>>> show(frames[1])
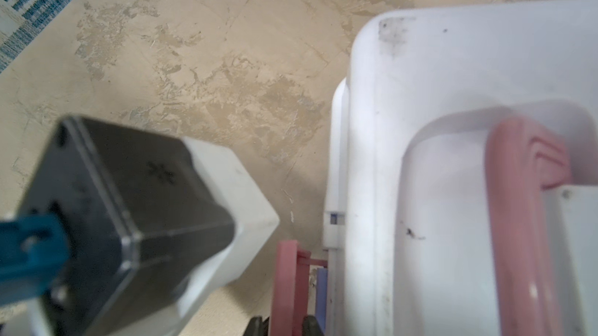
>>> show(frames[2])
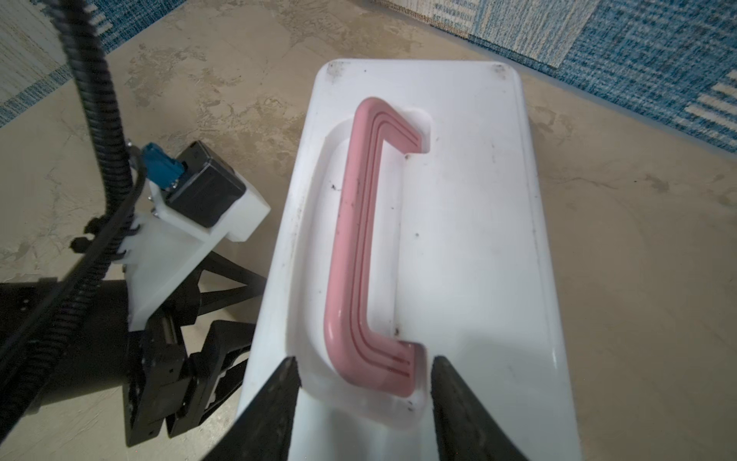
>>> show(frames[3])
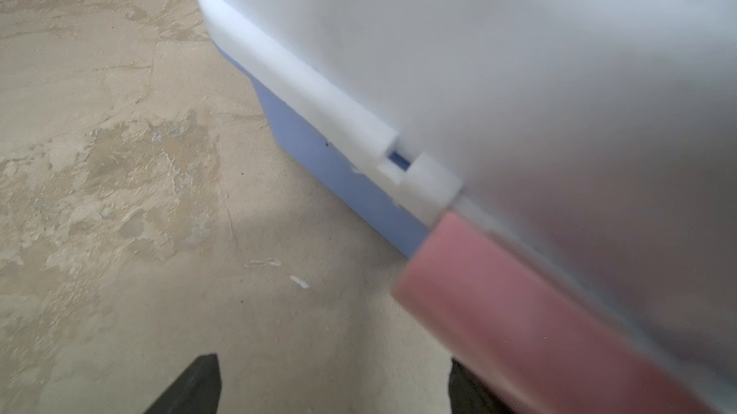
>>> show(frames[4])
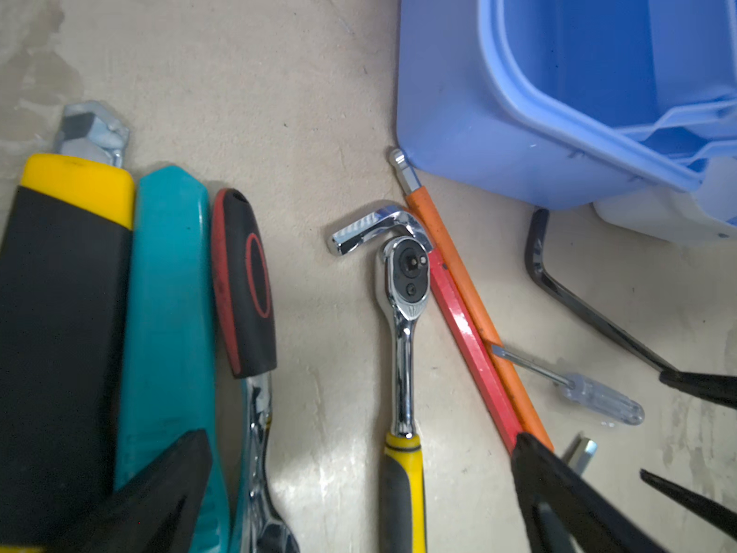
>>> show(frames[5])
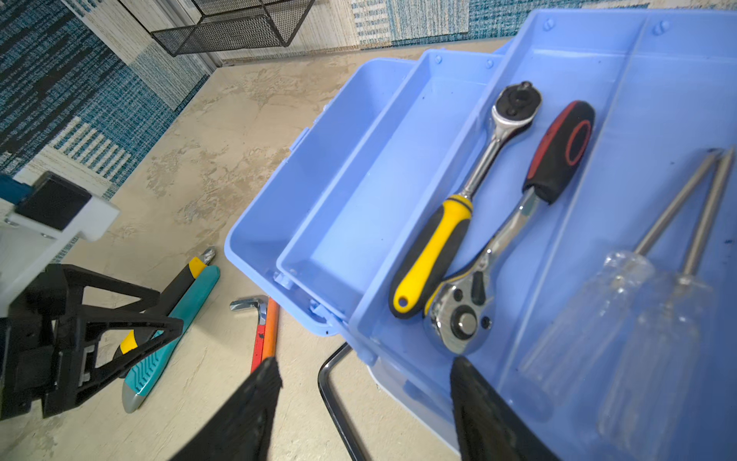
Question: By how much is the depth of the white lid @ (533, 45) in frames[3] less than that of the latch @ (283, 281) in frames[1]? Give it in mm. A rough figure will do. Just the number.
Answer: 60

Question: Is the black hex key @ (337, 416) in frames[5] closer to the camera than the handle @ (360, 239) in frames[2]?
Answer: no

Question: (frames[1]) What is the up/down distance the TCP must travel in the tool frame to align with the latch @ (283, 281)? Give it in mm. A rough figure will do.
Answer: up 7

